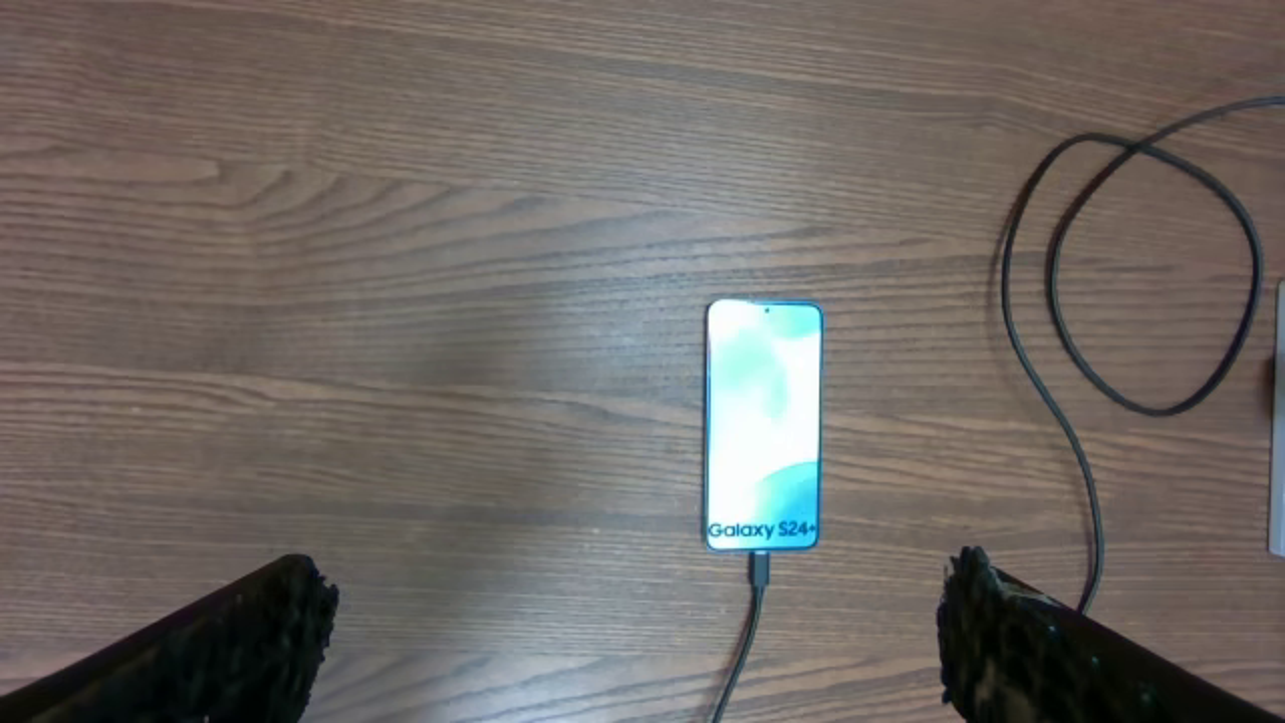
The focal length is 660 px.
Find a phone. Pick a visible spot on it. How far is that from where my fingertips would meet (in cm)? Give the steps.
Where the fingertips would meet: at (637, 593), depth ~ 9.5 cm
Phone: at (759, 332), depth ~ 41.5 cm
Ahead = object depth - fingertip depth = 41.5 - 9.5 = 32.0 cm
Right of the fingertips ~ 7.4 cm
Down from the fingertips ~ -5.3 cm
Straight-line distance = sqrt(ahead**2 + right**2 + down**2) = sqrt(32.0**2 + 7.4**2 + (-5.3)**2) = 33.3 cm
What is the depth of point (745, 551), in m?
0.417
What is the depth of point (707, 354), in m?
0.412
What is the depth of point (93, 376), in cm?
36.7
